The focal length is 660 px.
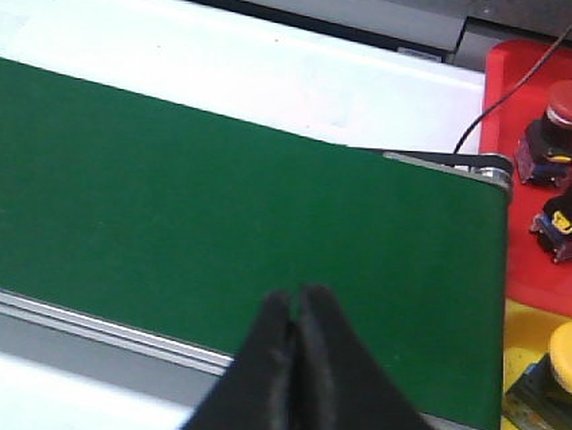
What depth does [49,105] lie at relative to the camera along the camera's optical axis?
0.40m

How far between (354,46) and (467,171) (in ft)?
0.69

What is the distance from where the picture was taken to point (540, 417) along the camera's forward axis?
35.7 centimetres

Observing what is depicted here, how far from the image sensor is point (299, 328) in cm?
9.8

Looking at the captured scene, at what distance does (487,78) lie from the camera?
517mm

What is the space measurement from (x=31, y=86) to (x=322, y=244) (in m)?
0.20

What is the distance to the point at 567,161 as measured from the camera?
456mm

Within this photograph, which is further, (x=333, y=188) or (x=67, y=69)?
(x=67, y=69)

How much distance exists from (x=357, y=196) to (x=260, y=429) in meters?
0.31

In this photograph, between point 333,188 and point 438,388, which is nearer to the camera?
point 438,388

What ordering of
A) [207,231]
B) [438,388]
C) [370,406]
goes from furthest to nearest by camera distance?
[207,231], [438,388], [370,406]

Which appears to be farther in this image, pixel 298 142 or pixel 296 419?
pixel 298 142

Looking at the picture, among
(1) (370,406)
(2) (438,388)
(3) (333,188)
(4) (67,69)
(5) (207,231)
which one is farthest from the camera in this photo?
(4) (67,69)

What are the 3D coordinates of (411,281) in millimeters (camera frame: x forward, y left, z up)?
(346, -65, -34)

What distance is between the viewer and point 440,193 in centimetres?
38.2

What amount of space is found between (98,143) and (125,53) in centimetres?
18.2

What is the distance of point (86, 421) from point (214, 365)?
8.8 centimetres

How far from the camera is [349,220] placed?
364 millimetres

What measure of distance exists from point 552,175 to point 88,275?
0.33 meters

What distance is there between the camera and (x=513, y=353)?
1.329ft

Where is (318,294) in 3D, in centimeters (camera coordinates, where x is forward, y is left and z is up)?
(11.1, -0.5, -1.3)

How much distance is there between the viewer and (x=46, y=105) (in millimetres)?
394

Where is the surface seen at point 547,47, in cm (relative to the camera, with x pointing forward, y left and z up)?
(52.8, -21.1, 13.5)
